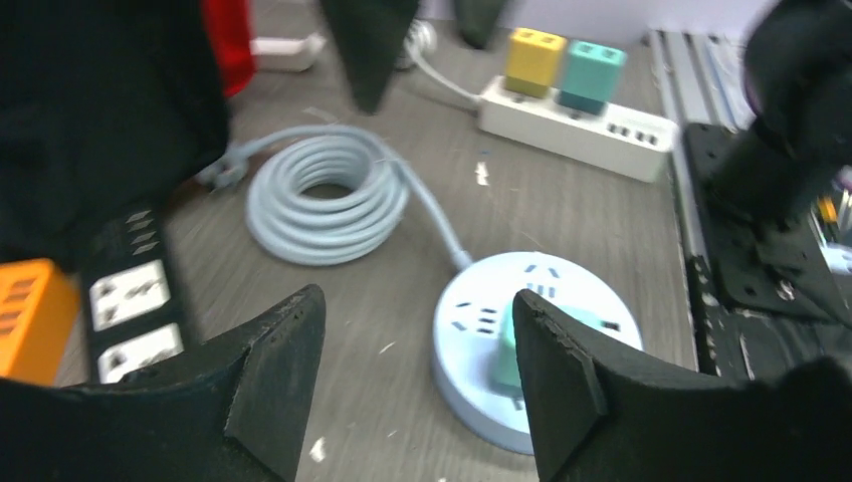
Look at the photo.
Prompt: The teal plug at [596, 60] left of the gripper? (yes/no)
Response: No.

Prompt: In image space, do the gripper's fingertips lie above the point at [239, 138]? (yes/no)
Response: No.

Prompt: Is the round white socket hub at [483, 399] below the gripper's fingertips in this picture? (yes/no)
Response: Yes.

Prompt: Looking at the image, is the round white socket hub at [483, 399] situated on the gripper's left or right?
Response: right

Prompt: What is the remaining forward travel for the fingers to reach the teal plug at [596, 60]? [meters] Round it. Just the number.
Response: 0.23

